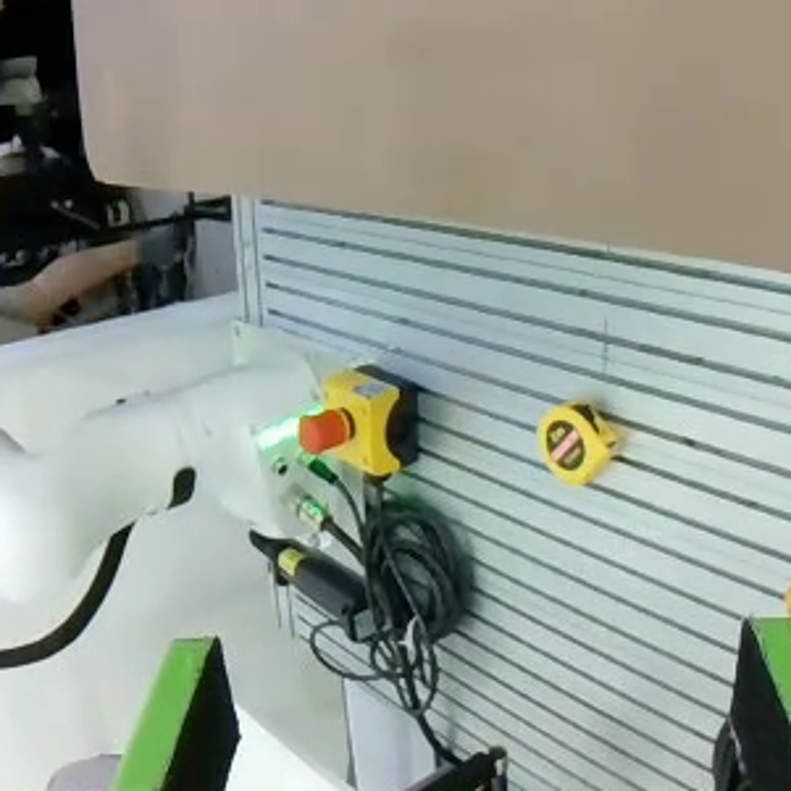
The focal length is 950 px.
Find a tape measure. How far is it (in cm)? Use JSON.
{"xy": [576, 437], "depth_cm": 70.6}
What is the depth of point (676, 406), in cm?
65.6
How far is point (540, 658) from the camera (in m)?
0.83
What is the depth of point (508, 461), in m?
0.80
